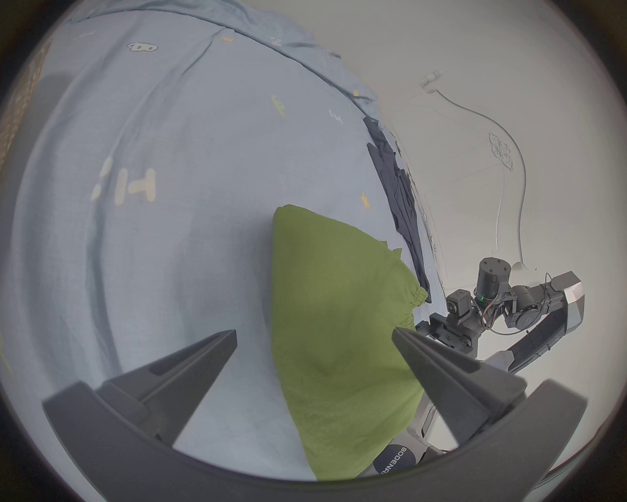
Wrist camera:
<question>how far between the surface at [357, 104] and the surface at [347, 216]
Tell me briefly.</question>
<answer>Estimated: 650 mm.</answer>
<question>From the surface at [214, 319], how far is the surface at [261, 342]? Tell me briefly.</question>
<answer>41 mm</answer>
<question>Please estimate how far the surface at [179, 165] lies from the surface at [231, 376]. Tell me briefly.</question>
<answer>Around 164 mm.</answer>
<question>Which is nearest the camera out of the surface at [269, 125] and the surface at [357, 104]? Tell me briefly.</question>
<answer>Pretty sure it's the surface at [269, 125].</answer>
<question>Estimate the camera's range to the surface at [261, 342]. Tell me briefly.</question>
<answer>118 mm.</answer>
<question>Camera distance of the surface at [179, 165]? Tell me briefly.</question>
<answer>It's about 102 mm away.</answer>
